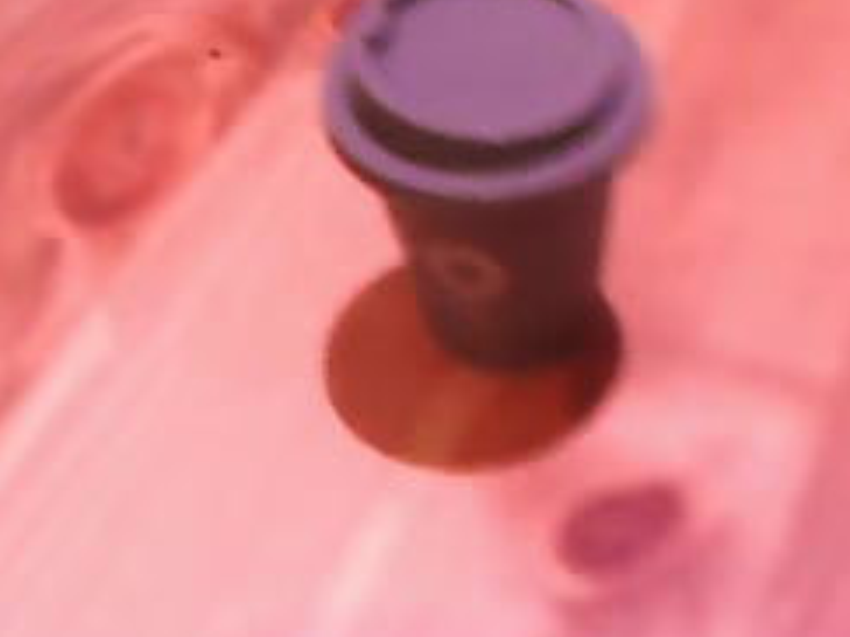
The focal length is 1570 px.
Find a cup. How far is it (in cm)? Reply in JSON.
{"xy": [487, 99], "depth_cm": 16.8}
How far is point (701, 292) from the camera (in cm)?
20.5
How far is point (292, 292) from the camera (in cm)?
20.4
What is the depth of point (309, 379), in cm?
19.5
